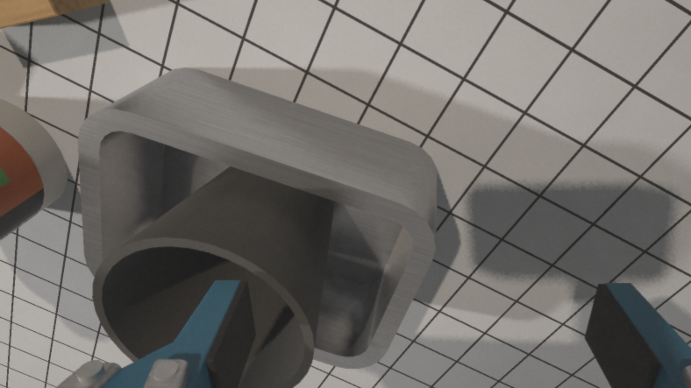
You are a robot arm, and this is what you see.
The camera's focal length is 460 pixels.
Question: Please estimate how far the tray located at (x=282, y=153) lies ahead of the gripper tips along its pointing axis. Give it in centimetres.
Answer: Along where the gripper points, the separation between its tips and the tray located at (x=282, y=153) is 4.2 cm.

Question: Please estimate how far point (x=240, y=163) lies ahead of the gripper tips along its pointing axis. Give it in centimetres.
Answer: Along where the gripper points, the separation between its tips and point (x=240, y=163) is 3.8 cm.

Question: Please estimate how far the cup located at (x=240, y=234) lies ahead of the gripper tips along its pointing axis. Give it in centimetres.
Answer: Along where the gripper points, the separation between its tips and the cup located at (x=240, y=234) is 1.3 cm.

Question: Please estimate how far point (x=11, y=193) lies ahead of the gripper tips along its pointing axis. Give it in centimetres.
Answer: Along where the gripper points, the separation between its tips and point (x=11, y=193) is 6.9 cm.

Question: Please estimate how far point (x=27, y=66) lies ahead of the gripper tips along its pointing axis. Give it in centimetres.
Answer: Along where the gripper points, the separation between its tips and point (x=27, y=66) is 9.6 cm.

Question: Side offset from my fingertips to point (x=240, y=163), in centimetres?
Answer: Taken left-right from the claw, point (x=240, y=163) is located 5.6 cm to the left.

